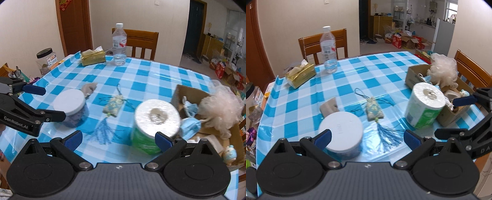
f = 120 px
The gold tissue pack at (x=300, y=75) appears at a camera distance of 42.3 centimeters.
The cardboard box at (x=413, y=75) is at a depth of 38.5 centimeters.
The camera depth at the white-lidded jar at (x=341, y=132) is 22.5 centimeters.
Taking depth into account, the white-lidded jar at (x=341, y=132) and the pale loofah at (x=443, y=71) are 41.6 centimeters apart.
Seen from the camera, the pale loofah at (x=443, y=71) lies at a depth of 36.4 centimeters.
Relative to the camera, the point at (x=390, y=23) is deeper than the tasselled sachet at (x=374, y=111) by 279.3 centimeters.
